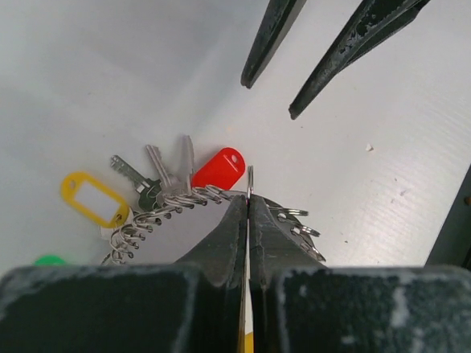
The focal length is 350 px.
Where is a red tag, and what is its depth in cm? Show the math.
Pixel: (223, 170)
Opposite edges: (209, 161), (232, 186)
Size in the image = √((232 − 209)² + (186 − 161)²) = 34 px
Physical size ≈ 2.2 cm
Distance = focal length × physical size / size in the image = 350 × 2.2 / 34 = 22.6 cm
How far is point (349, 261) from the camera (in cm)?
23.1
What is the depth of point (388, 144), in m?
0.251
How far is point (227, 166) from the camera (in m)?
0.229
